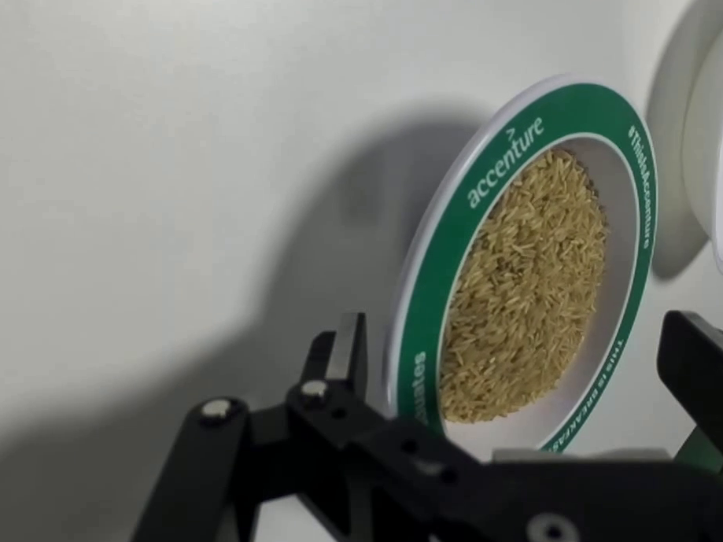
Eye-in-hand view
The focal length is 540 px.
Input: What's the depth of the bowl near (423,317) in this frame? Answer in a sentence.
Output: The distance between the lens and the bowl near (423,317) is 14.8 cm.
Input: For the log: distance between the bowl near (423,317) and point (304,95)? Answer in a sentence.
Output: The actual distance between the bowl near (423,317) and point (304,95) is close to 7.5 cm.
Input: Order point (289,297) and point (48,219) by distance to the camera: which is closest? Answer in a sentence.
Output: In the comparison between point (289,297) and point (48,219), the closer to the camera is point (48,219).
Input: Say the depth of point (443,160). Answer in a sentence.
Output: Looking through the camera, point (443,160) is about 20.7 cm away.
Input: How much is the distance from point (140,492) to point (322,409)? Answer in a sentence.
Output: distance from point (140,492) to point (322,409) is roughly 8.8 cm
Input: From the camera's point of view, which is nearer: point (59,205) or point (140,492)? Answer in a sentence.
Output: Of the two, point (59,205) and point (140,492), the one nearest the camera is point (59,205).
